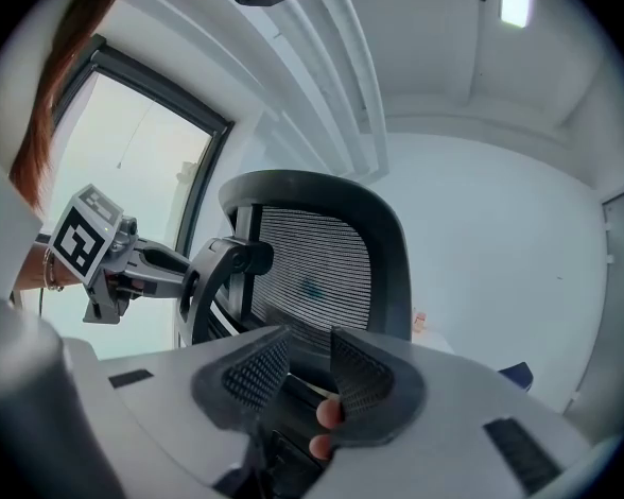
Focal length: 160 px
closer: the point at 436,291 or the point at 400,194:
the point at 436,291
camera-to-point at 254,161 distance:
689 mm
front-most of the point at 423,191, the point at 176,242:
the point at 176,242
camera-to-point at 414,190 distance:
1165 mm
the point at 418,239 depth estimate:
1107 mm
